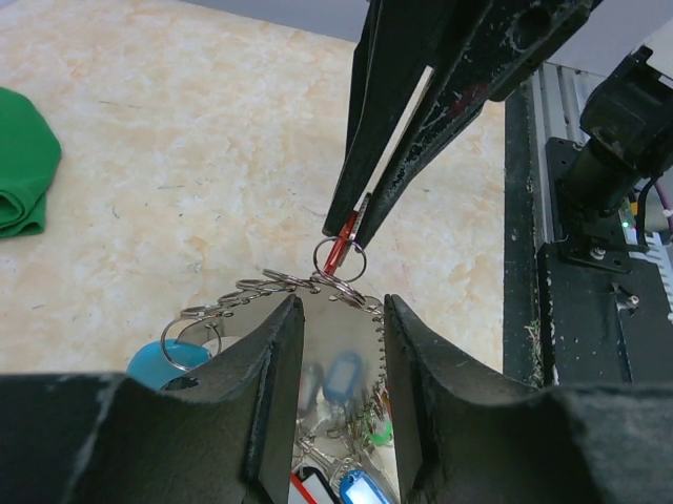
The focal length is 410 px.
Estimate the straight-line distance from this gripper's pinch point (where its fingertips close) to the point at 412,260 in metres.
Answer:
0.240

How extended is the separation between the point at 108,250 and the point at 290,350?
0.302m

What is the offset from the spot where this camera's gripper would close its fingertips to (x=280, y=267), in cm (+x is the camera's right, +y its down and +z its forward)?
(-5.5, -0.6, 20.9)

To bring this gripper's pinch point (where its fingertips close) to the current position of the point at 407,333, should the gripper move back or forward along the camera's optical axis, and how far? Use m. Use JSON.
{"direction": "back", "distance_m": 0.043}

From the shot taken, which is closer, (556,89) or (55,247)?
(55,247)

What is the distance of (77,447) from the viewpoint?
3.1 centimetres

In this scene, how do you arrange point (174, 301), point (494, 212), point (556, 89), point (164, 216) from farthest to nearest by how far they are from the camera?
point (556, 89), point (494, 212), point (164, 216), point (174, 301)

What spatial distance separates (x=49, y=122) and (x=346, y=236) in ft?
1.489

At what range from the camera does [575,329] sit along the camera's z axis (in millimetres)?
352

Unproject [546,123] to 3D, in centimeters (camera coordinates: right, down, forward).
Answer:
(27.4, -17.4, 54.6)

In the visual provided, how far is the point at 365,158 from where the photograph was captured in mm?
119

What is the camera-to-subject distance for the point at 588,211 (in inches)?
16.74

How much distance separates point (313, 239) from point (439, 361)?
0.977 ft

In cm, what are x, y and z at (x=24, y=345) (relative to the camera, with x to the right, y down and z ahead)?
(-22.7, 6.7, 29.1)

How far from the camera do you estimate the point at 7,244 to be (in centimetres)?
33.8

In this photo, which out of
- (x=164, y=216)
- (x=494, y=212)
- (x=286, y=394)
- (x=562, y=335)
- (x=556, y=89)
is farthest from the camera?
(x=556, y=89)

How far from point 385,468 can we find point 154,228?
0.900 feet

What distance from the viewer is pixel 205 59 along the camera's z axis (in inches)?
21.34

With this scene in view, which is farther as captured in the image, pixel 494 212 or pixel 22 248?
pixel 494 212

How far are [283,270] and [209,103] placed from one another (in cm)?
25.5

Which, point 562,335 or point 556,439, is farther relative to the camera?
point 562,335

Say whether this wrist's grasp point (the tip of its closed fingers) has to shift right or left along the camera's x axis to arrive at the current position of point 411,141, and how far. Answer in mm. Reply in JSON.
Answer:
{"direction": "right", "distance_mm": 18}

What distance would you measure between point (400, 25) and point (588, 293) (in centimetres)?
35.9

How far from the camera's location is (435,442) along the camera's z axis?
0.064 m

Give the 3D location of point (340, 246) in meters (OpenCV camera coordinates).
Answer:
(-0.001, -0.002, 0.134)

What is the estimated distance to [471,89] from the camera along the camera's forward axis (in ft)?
0.343

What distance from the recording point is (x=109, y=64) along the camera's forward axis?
20.06 inches
